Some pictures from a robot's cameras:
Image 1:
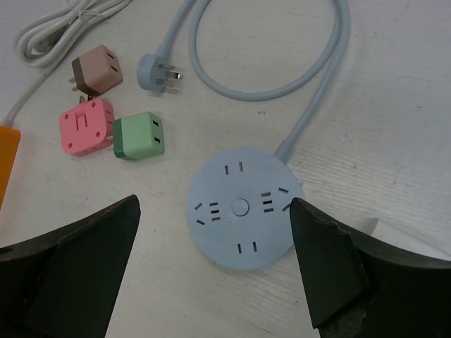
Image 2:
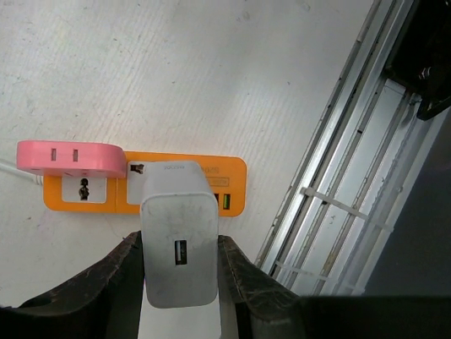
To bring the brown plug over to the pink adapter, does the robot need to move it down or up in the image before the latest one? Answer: down
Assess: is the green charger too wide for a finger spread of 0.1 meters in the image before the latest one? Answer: no
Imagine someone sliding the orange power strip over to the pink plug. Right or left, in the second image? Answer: left
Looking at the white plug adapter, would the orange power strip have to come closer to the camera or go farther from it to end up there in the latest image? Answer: closer
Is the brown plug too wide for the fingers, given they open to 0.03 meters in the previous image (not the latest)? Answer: yes
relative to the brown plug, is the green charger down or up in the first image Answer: down
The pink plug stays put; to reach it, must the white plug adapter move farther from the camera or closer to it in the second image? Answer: farther
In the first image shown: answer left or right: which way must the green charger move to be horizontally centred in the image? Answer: right
